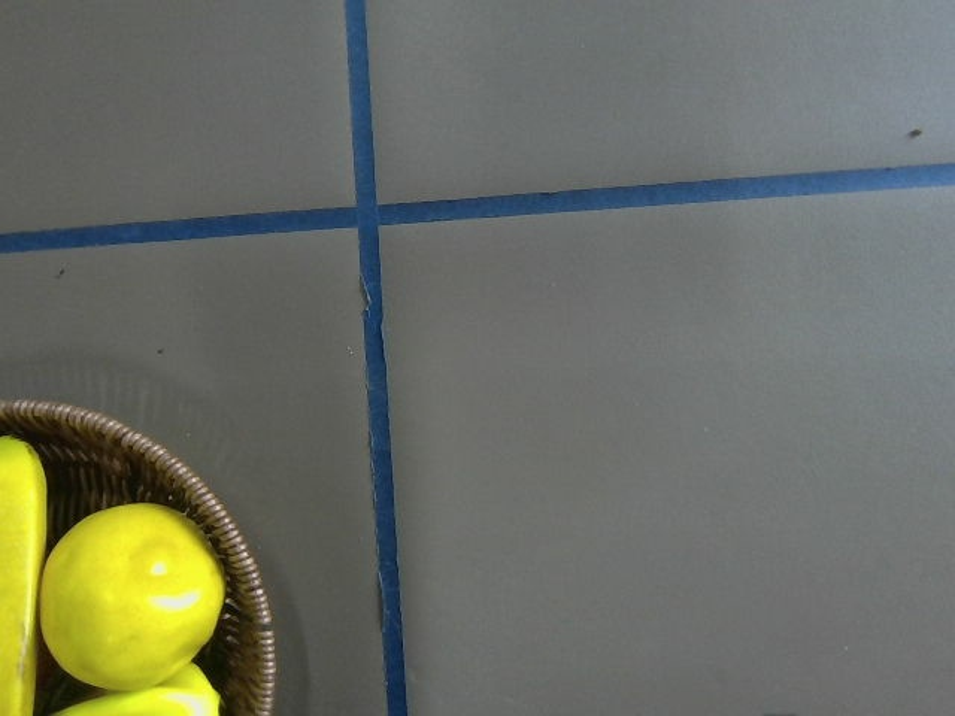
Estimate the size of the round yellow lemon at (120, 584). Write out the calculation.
True span ≈ 7.5 cm
Edges: (79, 522), (177, 670)
Span in pixels = √((177 − 79)² + (670 − 522)²) = 178 px
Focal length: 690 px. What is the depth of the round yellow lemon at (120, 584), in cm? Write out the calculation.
Depth = focal length × true span ÷ span in pixels = 690 × 7.5 ÷ 178 = 29.1 cm
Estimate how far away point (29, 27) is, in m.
0.347
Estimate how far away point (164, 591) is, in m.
0.284
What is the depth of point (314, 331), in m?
0.343
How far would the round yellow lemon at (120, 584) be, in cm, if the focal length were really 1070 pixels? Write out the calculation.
Depth = focal length × true span ÷ span in pixels = 1070 × 7.5 ÷ 178 = 45.1 cm
